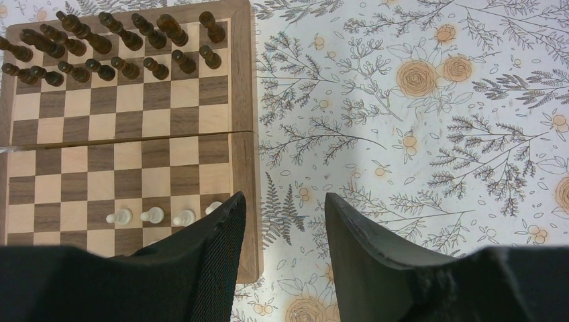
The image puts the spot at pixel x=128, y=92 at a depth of 12.0 inches.
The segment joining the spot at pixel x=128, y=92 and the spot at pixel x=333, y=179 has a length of 9.2 inches.
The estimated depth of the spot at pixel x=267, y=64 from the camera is 12.5 inches.
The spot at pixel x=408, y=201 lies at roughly 11.2 inches from the camera.
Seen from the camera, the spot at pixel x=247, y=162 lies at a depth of 11.0 inches.
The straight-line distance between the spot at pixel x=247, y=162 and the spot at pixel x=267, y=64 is 4.5 inches.
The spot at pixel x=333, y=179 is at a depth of 11.6 inches.
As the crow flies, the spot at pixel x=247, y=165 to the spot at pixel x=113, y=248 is 6.3 inches.
